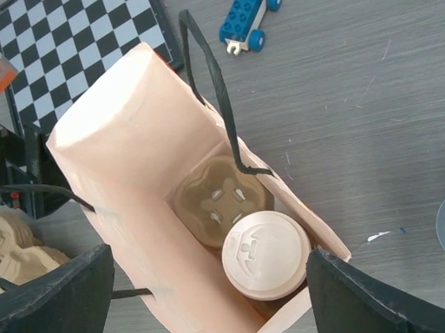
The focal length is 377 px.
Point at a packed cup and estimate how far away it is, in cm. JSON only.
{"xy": [264, 254], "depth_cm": 36.4}
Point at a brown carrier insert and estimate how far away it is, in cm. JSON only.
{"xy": [212, 201], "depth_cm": 52.0}
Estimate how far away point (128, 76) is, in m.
0.29
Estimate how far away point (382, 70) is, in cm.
47.7
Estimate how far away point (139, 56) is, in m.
0.28
